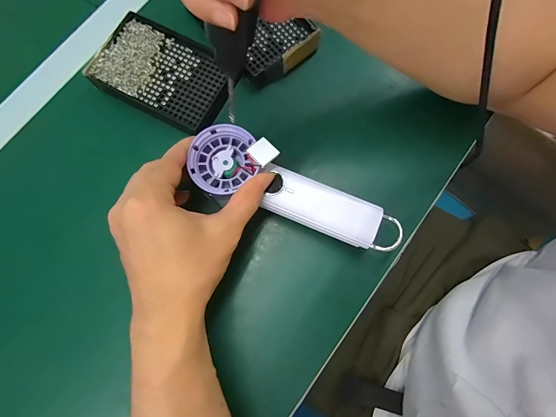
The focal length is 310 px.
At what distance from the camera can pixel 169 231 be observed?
0.687 feet

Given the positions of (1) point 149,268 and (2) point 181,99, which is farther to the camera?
(2) point 181,99

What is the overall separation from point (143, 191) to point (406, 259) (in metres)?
0.389

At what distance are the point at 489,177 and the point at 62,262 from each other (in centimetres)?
106.2

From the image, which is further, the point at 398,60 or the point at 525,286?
the point at 525,286

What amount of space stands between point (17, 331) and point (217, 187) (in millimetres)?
297

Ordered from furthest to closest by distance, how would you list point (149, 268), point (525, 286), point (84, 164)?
point (84, 164)
point (525, 286)
point (149, 268)

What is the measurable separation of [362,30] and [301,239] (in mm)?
185

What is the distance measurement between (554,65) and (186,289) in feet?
1.097

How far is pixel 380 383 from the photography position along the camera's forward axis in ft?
1.318

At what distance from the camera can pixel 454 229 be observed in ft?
1.609

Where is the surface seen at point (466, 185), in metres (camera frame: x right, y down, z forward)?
(0.603, -0.075, 0.999)

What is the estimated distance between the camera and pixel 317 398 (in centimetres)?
45.5

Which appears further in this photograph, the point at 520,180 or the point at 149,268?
the point at 520,180

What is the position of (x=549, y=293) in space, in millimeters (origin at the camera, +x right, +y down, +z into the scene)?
(245, 77, 282)

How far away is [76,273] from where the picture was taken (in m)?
0.440

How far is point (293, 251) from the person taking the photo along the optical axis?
311 mm

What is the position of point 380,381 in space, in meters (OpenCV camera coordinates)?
(0.132, 0.224, 0.404)

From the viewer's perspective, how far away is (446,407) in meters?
0.301

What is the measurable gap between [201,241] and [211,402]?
0.380 feet

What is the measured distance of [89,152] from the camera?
523mm

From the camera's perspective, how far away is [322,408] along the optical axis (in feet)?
1.501

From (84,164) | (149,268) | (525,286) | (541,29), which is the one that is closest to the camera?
(149,268)
